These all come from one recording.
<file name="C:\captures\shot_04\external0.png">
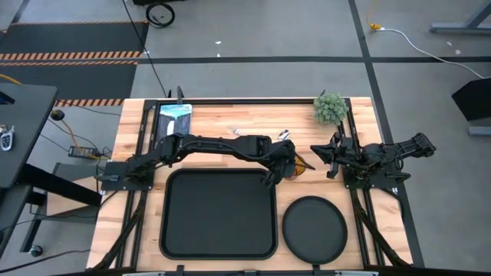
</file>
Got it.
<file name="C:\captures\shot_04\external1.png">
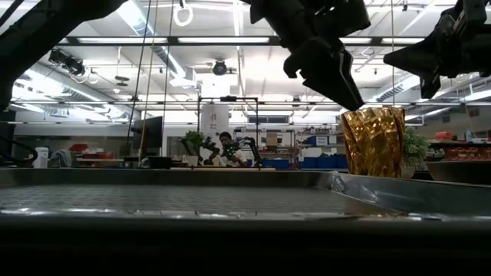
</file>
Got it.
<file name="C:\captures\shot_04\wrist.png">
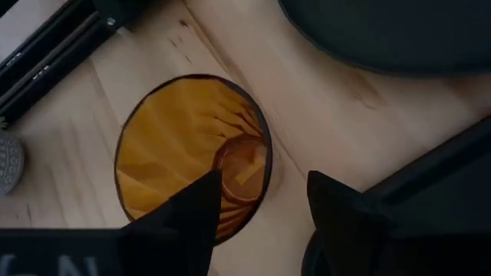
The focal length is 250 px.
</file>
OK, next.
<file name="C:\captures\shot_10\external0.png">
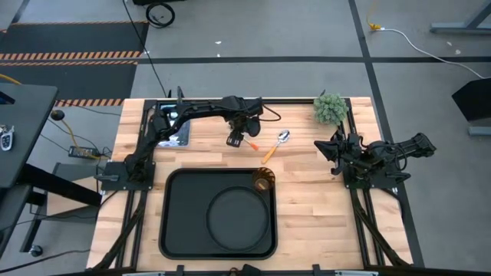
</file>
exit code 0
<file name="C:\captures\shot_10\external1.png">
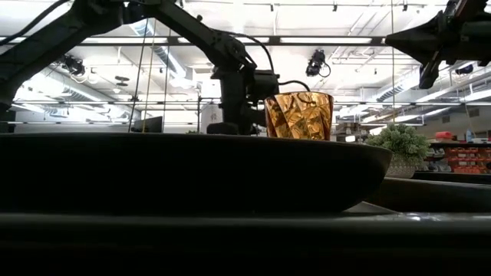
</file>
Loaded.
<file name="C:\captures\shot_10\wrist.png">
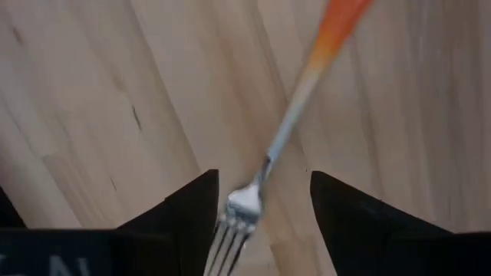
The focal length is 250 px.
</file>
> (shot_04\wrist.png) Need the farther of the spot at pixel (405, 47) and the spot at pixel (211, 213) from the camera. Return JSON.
{"estimate": "spot at pixel (405, 47)"}
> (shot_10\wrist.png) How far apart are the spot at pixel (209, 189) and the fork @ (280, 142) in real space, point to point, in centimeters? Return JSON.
{"estimate_cm": 5.1}
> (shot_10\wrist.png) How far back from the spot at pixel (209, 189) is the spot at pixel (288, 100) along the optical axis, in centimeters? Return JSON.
{"estimate_cm": 3.3}
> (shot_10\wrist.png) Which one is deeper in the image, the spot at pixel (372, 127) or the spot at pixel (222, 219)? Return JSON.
{"estimate": "spot at pixel (222, 219)"}
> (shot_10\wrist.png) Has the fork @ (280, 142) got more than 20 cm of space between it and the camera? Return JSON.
{"estimate": false}
